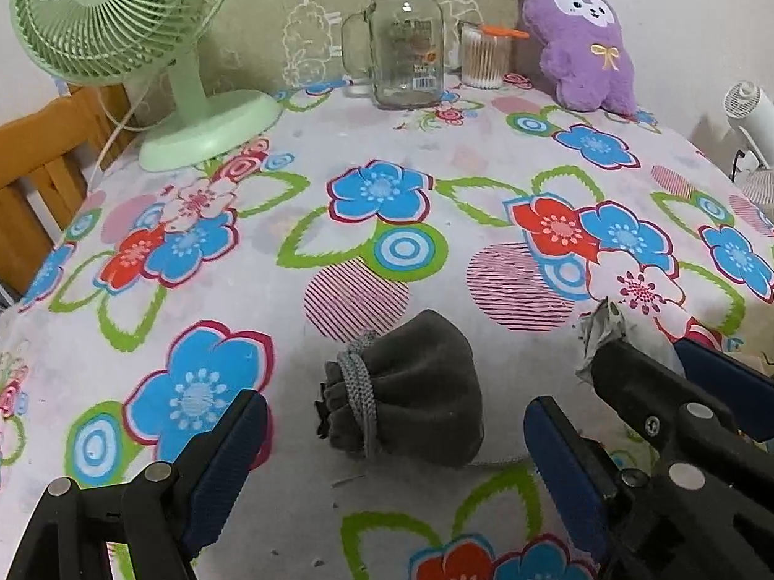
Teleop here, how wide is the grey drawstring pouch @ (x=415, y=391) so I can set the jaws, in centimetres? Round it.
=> 5 centimetres
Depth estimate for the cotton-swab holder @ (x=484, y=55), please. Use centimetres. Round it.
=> 38 centimetres
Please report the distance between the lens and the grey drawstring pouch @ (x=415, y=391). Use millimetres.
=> 121 millimetres
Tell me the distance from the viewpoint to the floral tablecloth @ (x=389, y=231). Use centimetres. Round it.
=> 23 centimetres
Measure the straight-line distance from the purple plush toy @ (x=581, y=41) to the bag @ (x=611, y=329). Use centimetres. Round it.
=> 41 centimetres
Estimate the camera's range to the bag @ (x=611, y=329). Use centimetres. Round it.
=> 10 centimetres
